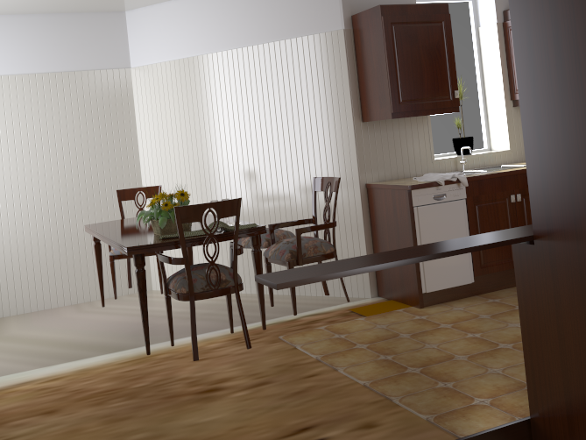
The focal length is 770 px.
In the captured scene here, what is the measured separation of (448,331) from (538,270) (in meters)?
1.95

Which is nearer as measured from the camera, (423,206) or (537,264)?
(537,264)

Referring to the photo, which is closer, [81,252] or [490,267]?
[490,267]

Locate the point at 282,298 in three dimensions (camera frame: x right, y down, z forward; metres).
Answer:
(-0.08, 0.58, 6.01)

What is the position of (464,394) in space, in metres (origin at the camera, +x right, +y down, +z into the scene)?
(0.76, 0.77, 3.53)

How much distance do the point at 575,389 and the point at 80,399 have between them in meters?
2.58

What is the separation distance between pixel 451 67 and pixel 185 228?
2264 millimetres

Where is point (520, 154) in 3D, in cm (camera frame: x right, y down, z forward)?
(183, -52, 611)

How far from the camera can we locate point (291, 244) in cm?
458

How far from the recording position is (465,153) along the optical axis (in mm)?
5996

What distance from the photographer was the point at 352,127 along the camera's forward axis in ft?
18.2

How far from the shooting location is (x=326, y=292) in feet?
16.2

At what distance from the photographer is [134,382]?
14.2 feet

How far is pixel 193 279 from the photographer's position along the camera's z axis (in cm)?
390

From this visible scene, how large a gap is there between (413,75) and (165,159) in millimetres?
2462

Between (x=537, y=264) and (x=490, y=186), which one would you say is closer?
(x=537, y=264)

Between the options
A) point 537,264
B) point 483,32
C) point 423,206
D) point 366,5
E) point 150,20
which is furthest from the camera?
point 150,20

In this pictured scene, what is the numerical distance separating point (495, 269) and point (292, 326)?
1.46m

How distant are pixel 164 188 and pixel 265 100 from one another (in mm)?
1341

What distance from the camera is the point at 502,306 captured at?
4972 mm

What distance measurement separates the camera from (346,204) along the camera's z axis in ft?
18.6

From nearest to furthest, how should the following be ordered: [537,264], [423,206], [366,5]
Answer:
[537,264], [423,206], [366,5]

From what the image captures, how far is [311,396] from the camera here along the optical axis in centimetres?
378
